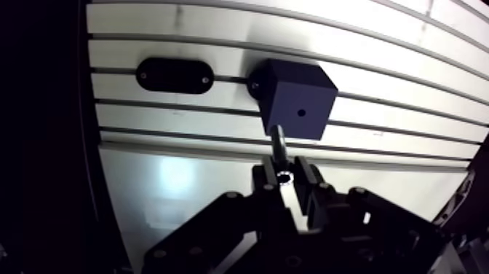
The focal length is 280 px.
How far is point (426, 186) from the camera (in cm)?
51.1
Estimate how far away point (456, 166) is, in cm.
50.1
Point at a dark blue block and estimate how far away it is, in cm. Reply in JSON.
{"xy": [295, 98], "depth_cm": 31.0}
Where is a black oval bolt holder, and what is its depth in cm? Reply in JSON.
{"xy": [175, 75], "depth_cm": 34.7}
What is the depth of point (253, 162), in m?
0.443
